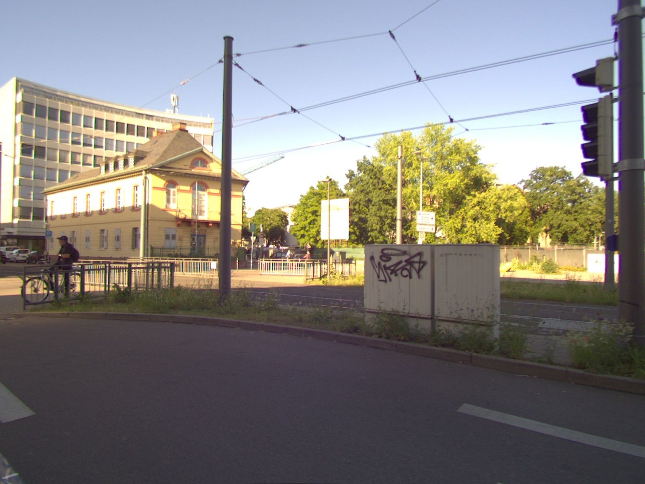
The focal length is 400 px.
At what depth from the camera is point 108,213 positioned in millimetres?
41322

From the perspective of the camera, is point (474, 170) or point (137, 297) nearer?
point (137, 297)

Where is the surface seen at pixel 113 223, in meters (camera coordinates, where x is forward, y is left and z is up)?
(40.54, 21.73, 1.91)

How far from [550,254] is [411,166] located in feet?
78.2

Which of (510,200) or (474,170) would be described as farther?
(474,170)

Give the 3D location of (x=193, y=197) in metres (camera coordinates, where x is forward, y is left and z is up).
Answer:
(39.39, 12.91, 4.33)

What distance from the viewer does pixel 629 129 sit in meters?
5.89

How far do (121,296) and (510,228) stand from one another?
80.6 metres

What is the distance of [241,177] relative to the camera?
41.8 m

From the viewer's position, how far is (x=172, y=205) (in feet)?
124

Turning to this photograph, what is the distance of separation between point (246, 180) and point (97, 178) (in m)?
16.2

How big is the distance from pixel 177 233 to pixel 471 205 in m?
43.3

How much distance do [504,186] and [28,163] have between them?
7136cm

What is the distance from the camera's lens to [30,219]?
60.4 meters

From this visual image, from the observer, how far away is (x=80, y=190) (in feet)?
149

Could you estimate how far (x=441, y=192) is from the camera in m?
57.5

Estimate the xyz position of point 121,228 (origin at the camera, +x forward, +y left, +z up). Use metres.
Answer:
(39.56, 20.33, 1.33)

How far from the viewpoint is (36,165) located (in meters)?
61.2

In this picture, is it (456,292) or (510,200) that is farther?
(510,200)

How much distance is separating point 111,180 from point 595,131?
144ft

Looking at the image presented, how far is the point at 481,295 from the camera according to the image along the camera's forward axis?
566cm

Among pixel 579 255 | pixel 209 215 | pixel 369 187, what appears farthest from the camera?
pixel 369 187

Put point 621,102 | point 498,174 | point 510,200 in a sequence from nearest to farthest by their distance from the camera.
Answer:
point 621,102, point 510,200, point 498,174
